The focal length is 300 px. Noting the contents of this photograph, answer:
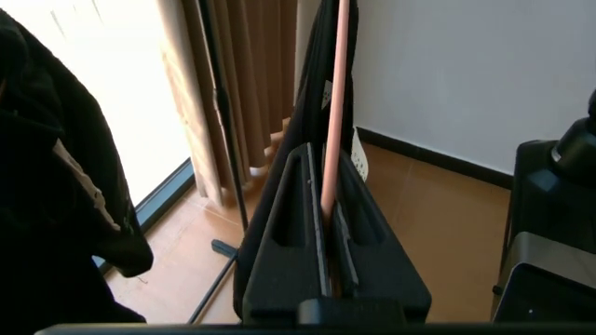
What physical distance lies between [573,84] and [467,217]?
67.0 cm

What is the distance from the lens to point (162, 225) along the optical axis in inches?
54.55

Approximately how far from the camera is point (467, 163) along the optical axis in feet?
5.085

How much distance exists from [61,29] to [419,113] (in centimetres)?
145.3

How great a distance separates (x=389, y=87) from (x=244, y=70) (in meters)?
0.787

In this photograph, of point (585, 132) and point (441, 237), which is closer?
point (585, 132)

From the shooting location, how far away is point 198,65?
986 mm

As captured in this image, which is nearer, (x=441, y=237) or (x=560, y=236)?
(x=560, y=236)

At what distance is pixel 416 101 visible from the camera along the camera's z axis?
150.4cm

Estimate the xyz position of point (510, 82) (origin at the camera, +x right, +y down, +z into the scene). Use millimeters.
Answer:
(905, -356, 1251)

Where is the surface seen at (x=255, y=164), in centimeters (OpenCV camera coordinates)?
(-19.5, -1.5, 150.6)

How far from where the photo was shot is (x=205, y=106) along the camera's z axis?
3.525 ft

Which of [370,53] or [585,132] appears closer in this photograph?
[585,132]

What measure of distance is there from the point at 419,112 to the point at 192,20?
1.142 meters

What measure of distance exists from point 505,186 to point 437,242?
21.24 inches

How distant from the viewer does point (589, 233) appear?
38.7 cm

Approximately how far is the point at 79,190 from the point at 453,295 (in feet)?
4.187

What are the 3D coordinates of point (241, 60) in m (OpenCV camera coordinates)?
(-0.191, -0.381, 1.082)

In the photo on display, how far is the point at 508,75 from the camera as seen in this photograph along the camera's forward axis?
4.065 ft

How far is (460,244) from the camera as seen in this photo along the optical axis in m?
1.316

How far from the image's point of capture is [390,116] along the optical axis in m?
1.624
